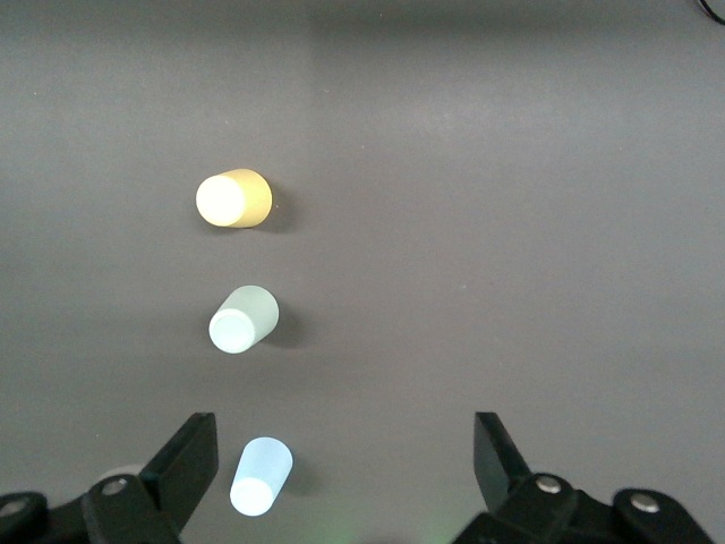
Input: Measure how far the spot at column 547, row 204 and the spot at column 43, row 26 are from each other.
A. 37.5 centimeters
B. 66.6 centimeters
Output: B. 66.6 centimeters
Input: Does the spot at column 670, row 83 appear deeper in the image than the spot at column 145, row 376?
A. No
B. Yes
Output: A. No
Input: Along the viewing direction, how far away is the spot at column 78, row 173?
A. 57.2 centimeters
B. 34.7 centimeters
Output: A. 57.2 centimeters
